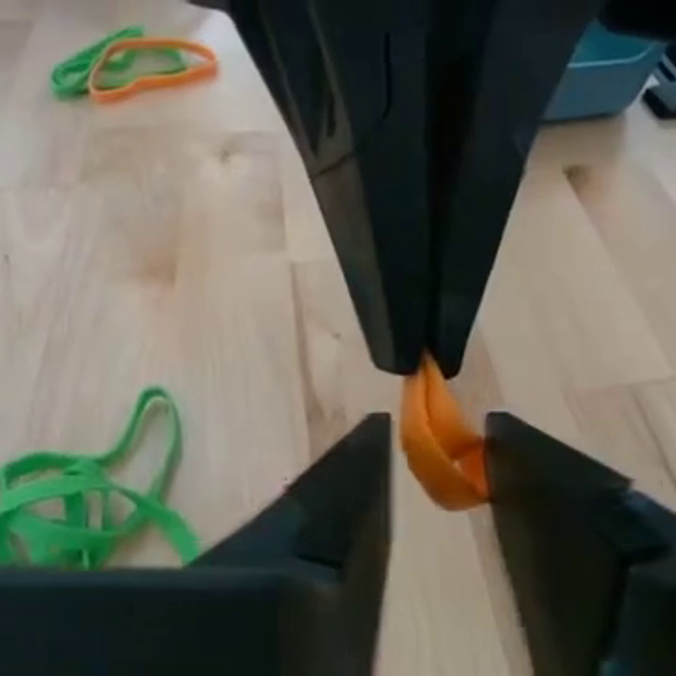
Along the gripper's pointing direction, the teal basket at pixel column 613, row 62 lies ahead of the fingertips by 23.3 centimeters.
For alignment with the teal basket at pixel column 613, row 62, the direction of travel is right.
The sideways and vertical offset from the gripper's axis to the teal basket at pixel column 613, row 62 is 10.3 centimeters to the right and 8.4 centimeters up.
